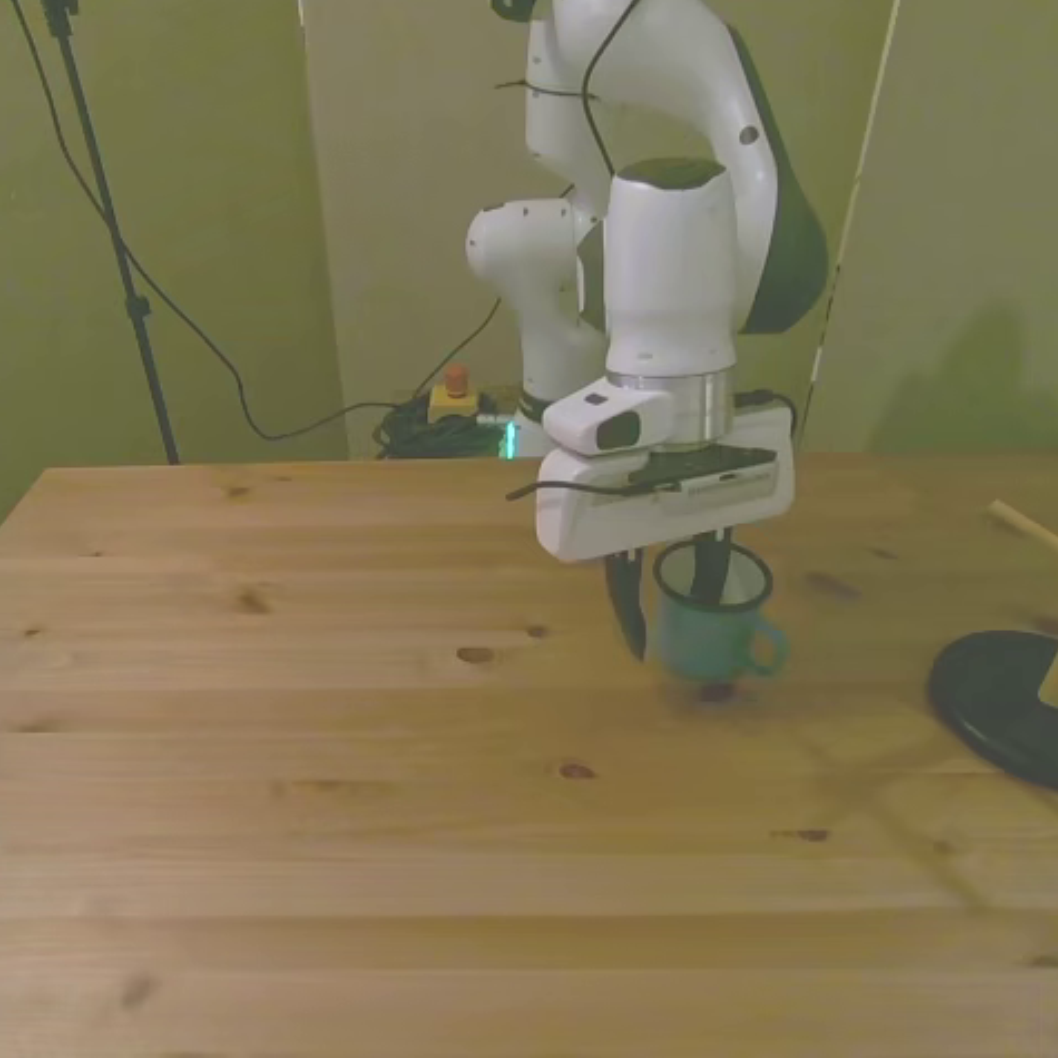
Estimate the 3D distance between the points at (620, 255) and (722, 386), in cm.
10.9
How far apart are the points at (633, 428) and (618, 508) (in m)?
0.063
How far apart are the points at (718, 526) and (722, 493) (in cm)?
2.7
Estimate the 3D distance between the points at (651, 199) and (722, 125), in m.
0.195
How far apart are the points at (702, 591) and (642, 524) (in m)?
0.089
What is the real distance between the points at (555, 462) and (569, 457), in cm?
1.1
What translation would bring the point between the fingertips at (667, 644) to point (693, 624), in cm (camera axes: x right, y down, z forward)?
2.2, -1.5, 0.2
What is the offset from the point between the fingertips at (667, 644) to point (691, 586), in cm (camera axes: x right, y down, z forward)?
1.7, -4.6, -0.6
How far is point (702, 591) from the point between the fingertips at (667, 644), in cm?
5.2
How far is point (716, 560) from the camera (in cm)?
65.8
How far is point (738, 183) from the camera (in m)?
0.669
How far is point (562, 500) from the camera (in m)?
0.587
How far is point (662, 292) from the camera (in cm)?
54.7
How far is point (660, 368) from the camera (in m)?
0.566
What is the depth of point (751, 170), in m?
0.652
